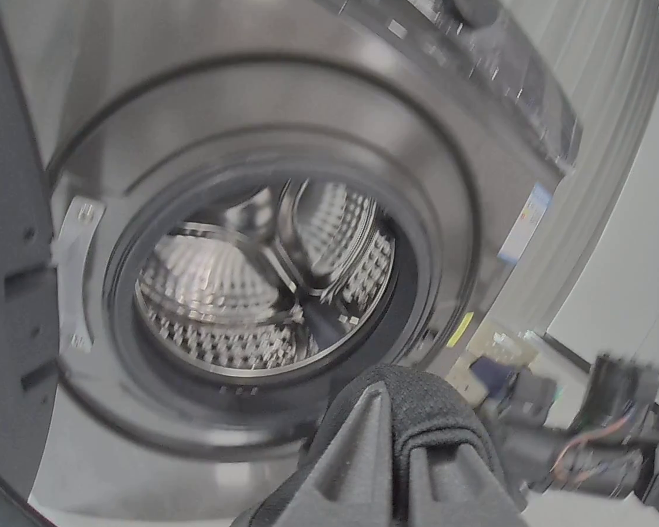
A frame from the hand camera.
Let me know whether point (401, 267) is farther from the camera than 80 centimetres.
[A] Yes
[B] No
[B]
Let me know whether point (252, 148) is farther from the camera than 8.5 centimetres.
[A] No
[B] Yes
[B]
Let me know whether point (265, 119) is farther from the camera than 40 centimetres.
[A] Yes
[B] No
[B]
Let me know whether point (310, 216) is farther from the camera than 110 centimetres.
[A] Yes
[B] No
[B]
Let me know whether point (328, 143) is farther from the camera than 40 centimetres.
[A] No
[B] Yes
[A]
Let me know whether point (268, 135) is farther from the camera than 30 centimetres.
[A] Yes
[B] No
[B]
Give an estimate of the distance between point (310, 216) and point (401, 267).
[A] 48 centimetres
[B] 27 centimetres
[B]
